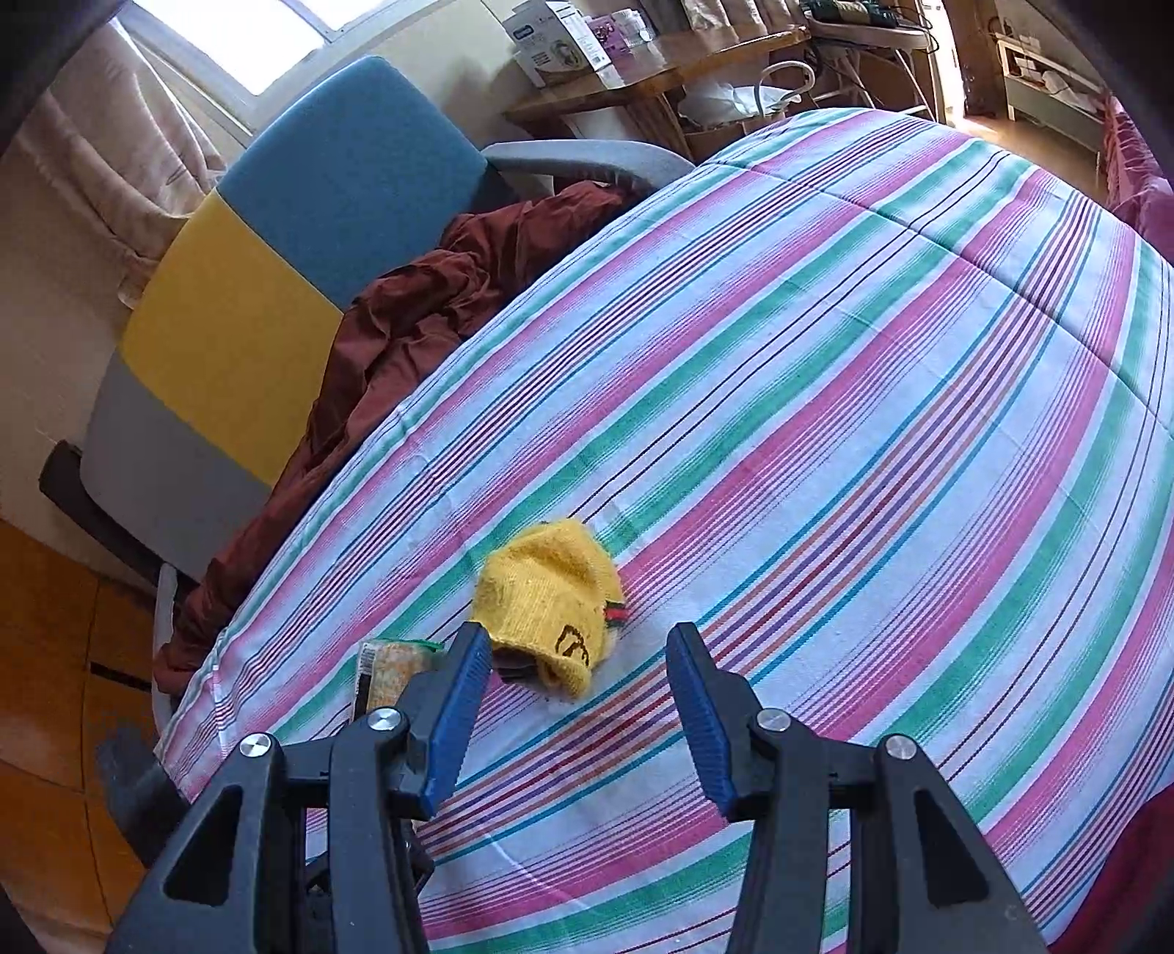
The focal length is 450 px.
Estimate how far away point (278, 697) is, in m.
0.27
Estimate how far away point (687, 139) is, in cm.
57.5
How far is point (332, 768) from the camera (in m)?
0.06
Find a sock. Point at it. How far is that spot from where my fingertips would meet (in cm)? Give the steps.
Where the fingertips would meet: pixel (581, 635), depth ≈ 12.9 cm
Sock: pixel (547, 602), depth ≈ 13.8 cm
Ahead = object depth − fingertip depth = 13.8 − 12.9 = 0.9 cm
Right of the fingertips ≈ -1.0 cm
Down from the fingertips ≈ -0.8 cm
Total distance = √(ahead² + right² + down²) = √(0.9² + (-1.0)² + (-0.8)²) = 1.6 cm
